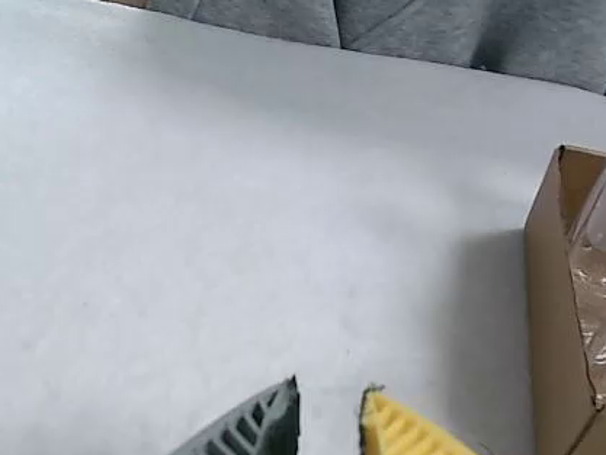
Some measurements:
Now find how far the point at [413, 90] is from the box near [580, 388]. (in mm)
Best guess: 248 millimetres.
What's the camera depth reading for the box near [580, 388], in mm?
The camera is 190 millimetres from the box near [580, 388].
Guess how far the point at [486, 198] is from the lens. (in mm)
Its depth is about 325 millimetres.
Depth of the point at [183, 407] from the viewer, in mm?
Approximately 219 millimetres.
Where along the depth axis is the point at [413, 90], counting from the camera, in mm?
400 millimetres.
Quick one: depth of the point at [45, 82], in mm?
Depth: 355 millimetres.
